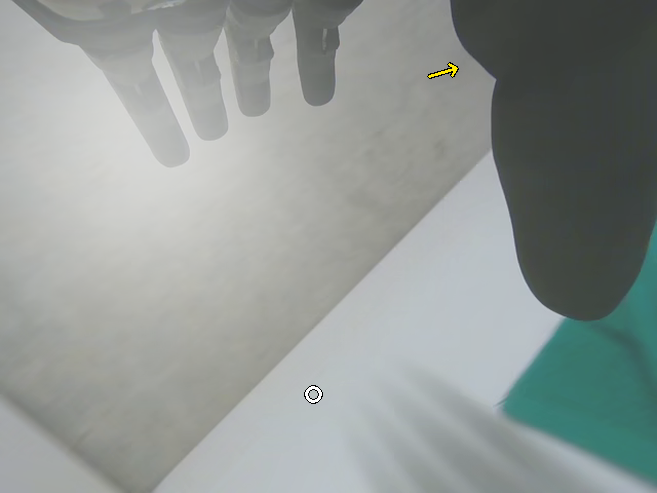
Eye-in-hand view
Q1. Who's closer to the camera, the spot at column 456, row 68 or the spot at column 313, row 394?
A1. the spot at column 313, row 394

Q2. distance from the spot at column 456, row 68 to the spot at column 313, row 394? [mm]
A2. I'd say 630 millimeters.

